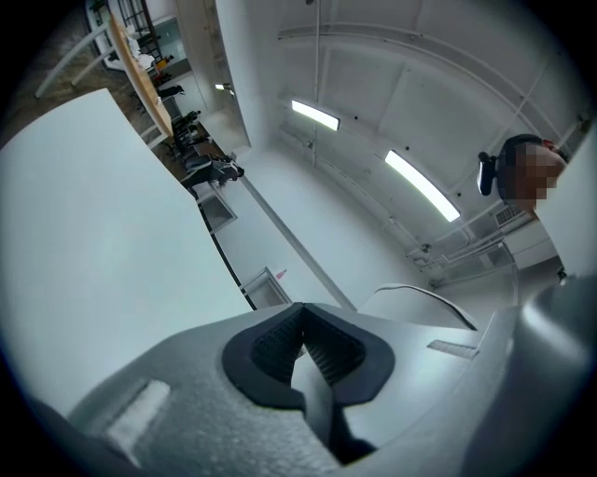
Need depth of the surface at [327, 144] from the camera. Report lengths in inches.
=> 104.2 inches
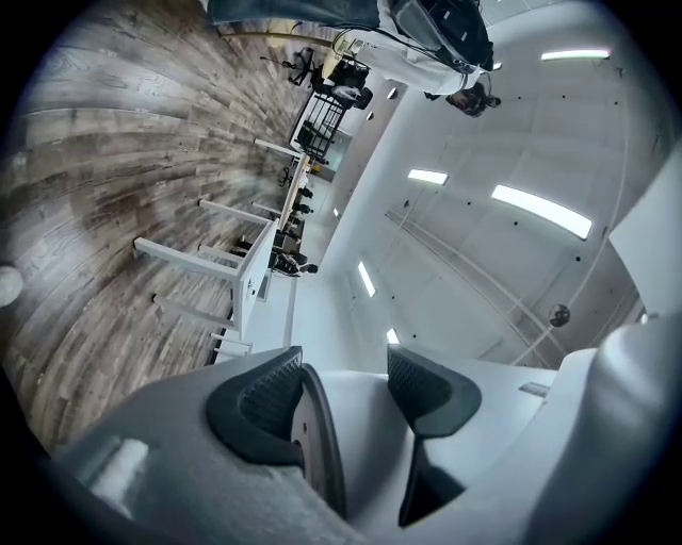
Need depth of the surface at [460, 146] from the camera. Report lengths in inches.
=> 98.3 inches
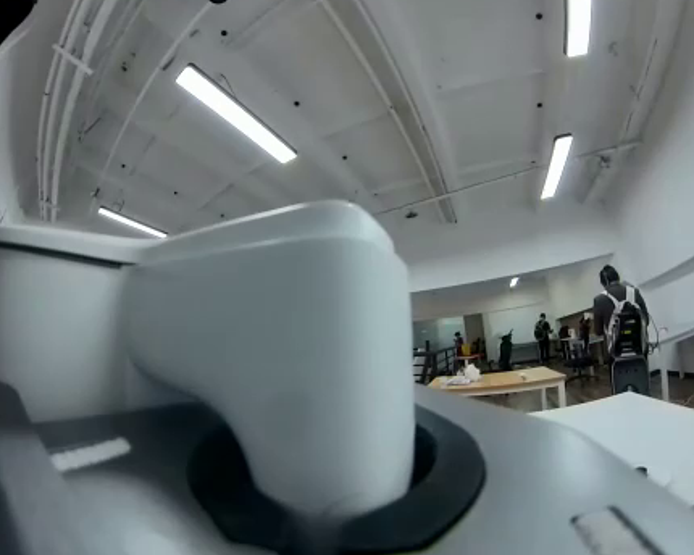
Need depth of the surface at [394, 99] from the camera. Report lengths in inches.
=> 76.1 inches
